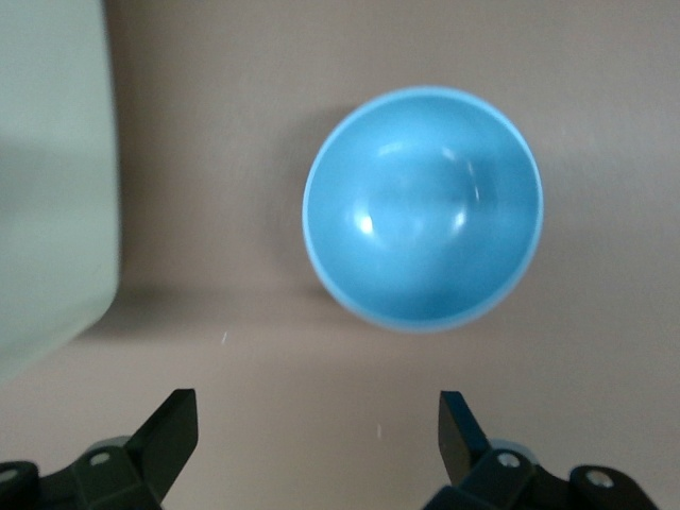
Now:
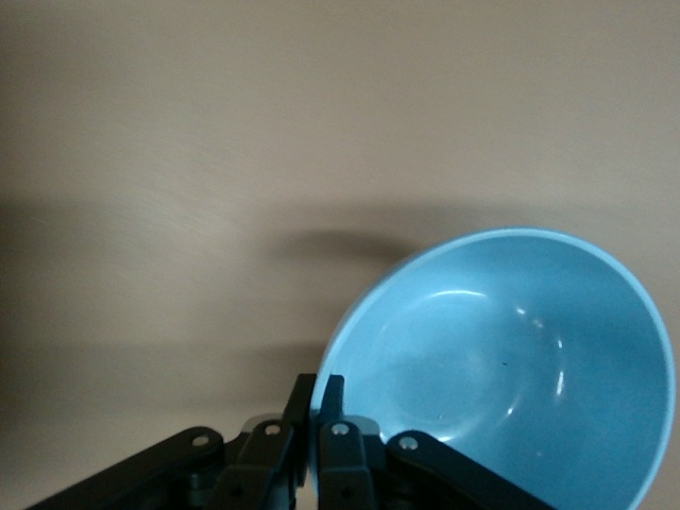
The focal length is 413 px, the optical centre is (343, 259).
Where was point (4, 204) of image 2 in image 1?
[152, 82]
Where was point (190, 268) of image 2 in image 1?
[283, 131]
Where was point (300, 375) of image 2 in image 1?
on the gripper
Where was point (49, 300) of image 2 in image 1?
[185, 154]
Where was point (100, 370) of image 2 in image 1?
[221, 205]
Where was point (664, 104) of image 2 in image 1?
out of view
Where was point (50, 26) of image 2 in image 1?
out of view
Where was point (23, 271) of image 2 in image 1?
[167, 132]
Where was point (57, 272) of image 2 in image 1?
[190, 133]
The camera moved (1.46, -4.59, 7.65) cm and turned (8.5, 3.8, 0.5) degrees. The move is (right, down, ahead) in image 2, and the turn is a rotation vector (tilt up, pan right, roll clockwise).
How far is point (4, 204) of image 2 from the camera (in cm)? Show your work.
In image 1: (152, 82)
Lens distortion: small
With the camera's turn undone = (152, 82) rotated by (-8.5, -3.8, -0.5) degrees = (127, 148)
Disparity in x = 127 - 4 = 123 px
Pixels from centre = 127 - 343 = -216 px
Depth = (focal length * move right - pixels from centre * move ahead) / disparity = (413 * 1.46 - (-216) * 7.65) / 123 = (602.98 - (-1652.4)) / 123 = 2255.38 / 123 = 18.3 cm
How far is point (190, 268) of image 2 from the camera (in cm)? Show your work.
In image 1: (283, 131)
Lens distortion: small
With the camera's turn undone = (283, 131) rotated by (-8.5, -3.8, -0.5) degrees = (256, 195)
Disparity in y = 195 - 268 = -73 px
Pixels from centre = 195 - 259 = -64 px
Depth = (focal length * move down - pixels from centre * move ahead) / disparity = (413 * (-4.59) - (-64) * 7.65) / (-73) = (-1895.67 - (-489.6)) / (-73) = -1406.07 / (-73) = 19.3 cm
